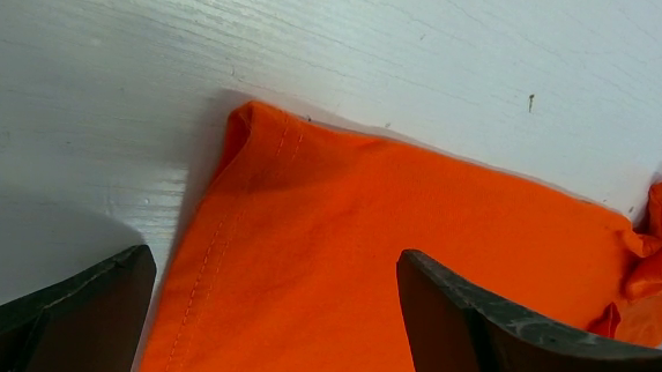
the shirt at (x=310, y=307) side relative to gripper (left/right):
right
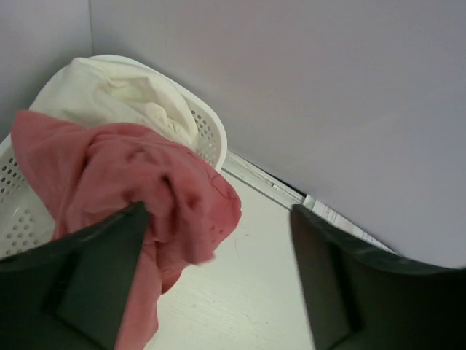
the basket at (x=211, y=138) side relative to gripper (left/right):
left
